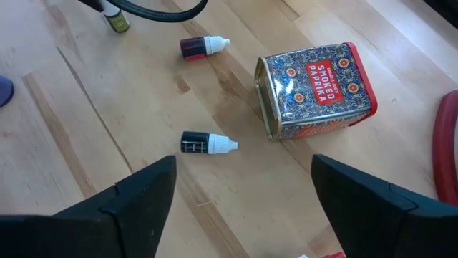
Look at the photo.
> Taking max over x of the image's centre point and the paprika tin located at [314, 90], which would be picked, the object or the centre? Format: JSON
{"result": "the object"}
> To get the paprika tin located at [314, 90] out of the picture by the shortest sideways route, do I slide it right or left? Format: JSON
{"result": "right"}
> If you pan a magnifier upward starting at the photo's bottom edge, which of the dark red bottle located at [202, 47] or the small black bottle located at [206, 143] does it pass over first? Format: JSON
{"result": "the small black bottle"}
